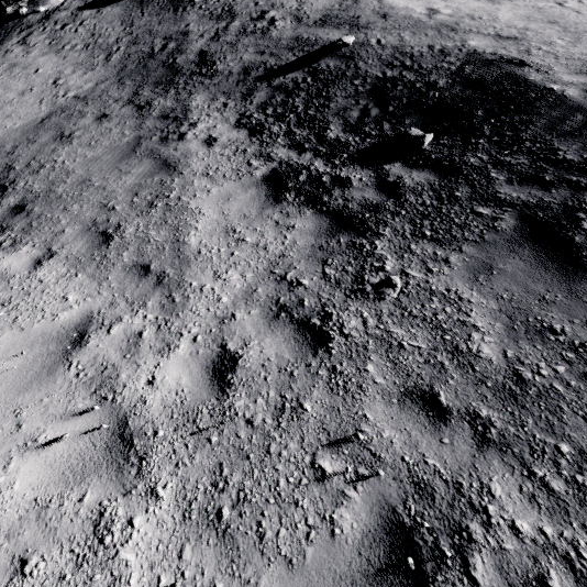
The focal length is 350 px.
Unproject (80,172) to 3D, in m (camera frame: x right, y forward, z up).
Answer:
(-4.74, 7.68, 2.68)

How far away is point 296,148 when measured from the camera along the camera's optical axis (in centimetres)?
728

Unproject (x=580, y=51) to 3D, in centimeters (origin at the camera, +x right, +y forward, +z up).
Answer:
(639, 854, 539)

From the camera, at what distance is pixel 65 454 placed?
292 cm

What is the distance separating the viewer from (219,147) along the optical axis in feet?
24.5

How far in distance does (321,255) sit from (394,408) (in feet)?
7.87

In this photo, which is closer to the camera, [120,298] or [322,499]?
[322,499]

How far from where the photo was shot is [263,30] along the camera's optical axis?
12140mm

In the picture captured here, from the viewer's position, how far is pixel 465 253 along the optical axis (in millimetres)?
4505

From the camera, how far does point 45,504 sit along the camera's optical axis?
2613mm

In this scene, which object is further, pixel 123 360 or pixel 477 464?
pixel 123 360

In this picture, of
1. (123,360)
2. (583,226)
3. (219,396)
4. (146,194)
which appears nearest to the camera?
(219,396)

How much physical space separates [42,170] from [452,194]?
8.67 meters

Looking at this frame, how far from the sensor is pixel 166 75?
10919 mm

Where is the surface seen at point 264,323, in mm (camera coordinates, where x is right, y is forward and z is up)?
(-350, 4075, -362)

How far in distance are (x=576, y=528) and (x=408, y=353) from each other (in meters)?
1.67

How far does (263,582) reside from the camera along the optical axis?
226cm

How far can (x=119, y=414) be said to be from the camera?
10.6 feet

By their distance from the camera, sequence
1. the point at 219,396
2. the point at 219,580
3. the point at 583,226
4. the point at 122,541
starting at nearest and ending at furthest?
the point at 219,580
the point at 122,541
the point at 219,396
the point at 583,226

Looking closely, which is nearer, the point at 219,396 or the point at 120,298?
the point at 219,396

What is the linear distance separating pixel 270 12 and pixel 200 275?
42.0 feet

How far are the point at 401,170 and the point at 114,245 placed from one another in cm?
501

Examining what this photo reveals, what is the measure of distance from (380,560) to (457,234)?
390cm
